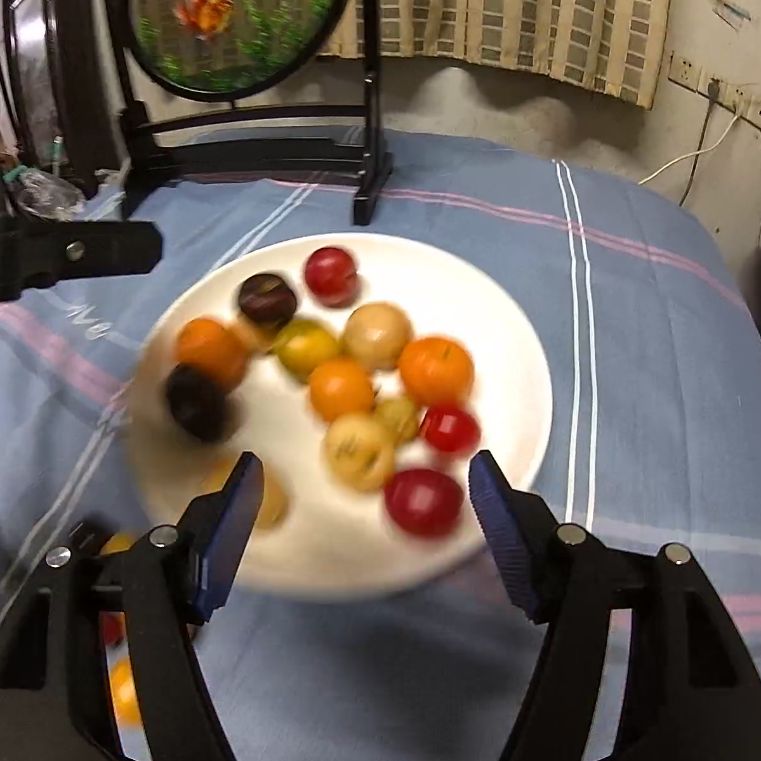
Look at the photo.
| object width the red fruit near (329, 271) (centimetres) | 3.6 |
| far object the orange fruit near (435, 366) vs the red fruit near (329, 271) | red fruit |
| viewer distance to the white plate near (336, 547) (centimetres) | 17.6 |
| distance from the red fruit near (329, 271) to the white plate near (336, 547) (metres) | 0.177 |
